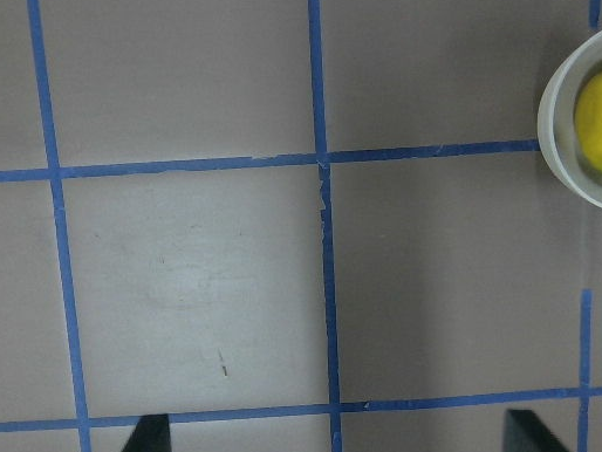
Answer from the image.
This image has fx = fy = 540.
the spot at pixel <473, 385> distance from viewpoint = 522 mm
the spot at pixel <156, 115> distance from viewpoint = 475 mm
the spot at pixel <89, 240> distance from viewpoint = 489 mm
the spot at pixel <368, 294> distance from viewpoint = 505 mm
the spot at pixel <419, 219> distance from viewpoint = 497 mm
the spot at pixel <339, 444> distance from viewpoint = 525 mm
